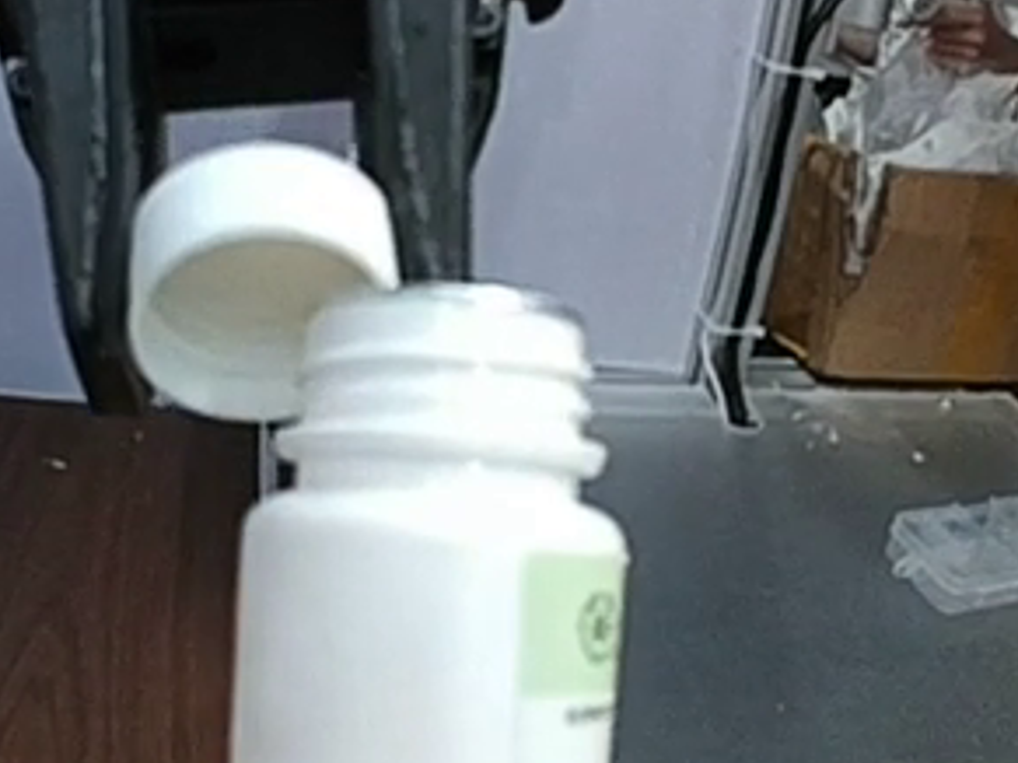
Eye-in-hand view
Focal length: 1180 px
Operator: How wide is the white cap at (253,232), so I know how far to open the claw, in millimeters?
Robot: 22
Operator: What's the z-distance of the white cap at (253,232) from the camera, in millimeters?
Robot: 94
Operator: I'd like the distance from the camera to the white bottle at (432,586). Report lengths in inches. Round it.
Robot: 3
